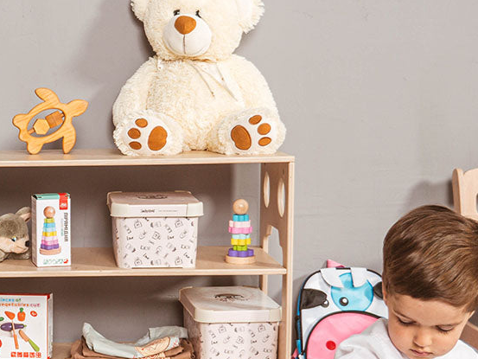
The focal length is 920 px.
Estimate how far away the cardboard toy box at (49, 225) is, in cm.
248.2
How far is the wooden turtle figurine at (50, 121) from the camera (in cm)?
256.1
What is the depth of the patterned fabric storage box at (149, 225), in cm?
247.9
